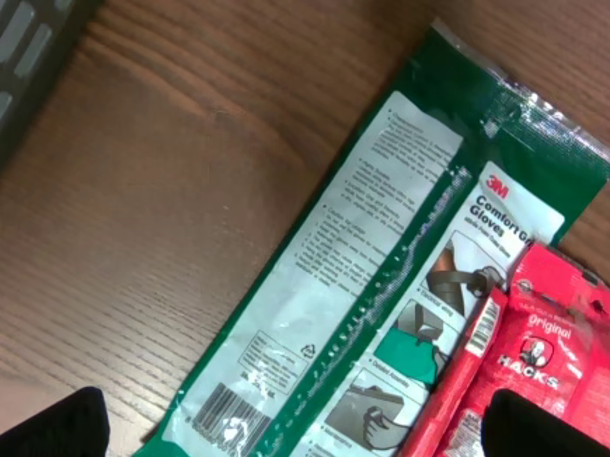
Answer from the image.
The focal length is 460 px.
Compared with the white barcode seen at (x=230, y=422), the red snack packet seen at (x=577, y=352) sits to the right in the photo.
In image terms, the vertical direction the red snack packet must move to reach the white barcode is down.
